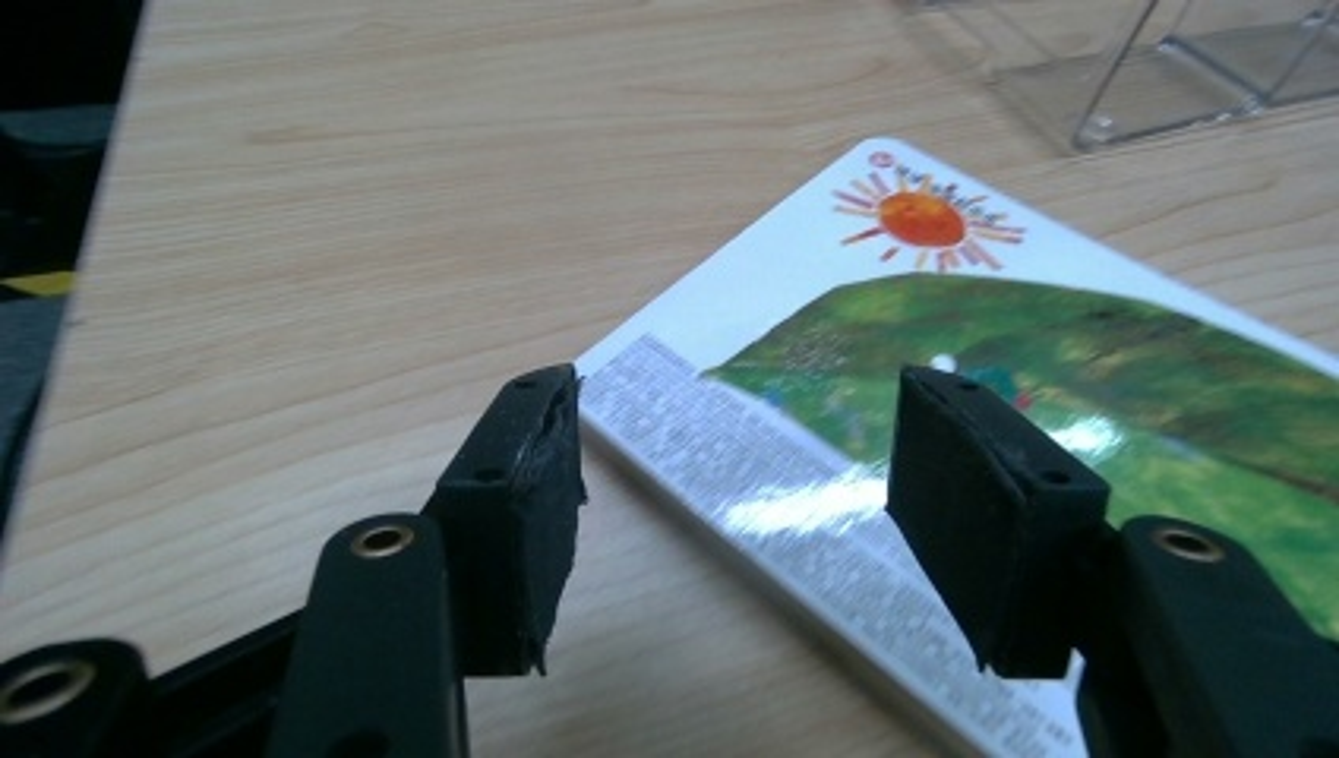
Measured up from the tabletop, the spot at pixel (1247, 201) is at 0.000 meters.
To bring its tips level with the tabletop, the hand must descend 0.034 meters.
